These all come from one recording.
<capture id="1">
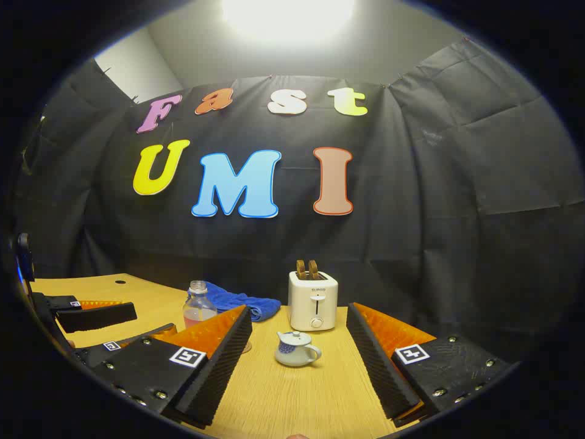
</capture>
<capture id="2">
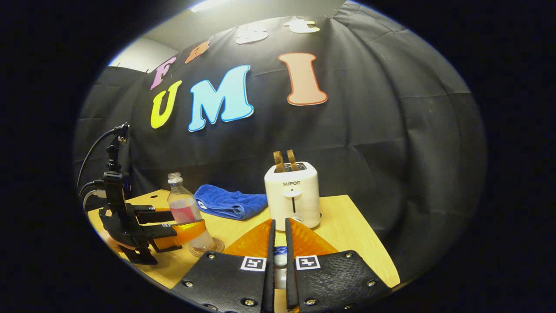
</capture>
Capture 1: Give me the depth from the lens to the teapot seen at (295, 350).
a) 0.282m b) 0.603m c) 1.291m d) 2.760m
a) 0.282m
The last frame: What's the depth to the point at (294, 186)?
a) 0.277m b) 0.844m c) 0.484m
a) 0.277m
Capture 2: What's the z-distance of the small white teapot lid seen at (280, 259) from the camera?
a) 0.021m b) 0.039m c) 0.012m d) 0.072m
d) 0.072m
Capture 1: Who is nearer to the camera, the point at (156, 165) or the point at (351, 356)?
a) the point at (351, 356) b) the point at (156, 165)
a) the point at (351, 356)
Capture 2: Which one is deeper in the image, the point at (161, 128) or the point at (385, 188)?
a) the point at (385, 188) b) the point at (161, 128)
b) the point at (161, 128)
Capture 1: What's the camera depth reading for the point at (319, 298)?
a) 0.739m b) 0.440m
b) 0.440m
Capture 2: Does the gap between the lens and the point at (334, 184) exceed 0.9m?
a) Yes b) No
b) No
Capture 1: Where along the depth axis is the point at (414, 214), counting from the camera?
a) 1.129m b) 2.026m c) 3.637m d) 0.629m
d) 0.629m
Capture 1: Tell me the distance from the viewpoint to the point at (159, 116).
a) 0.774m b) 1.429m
a) 0.774m
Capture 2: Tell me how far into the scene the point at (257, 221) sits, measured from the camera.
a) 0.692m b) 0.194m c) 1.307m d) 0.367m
d) 0.367m
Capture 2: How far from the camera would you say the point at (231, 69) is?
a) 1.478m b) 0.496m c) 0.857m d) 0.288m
b) 0.496m
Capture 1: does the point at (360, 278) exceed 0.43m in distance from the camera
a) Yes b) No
a) Yes
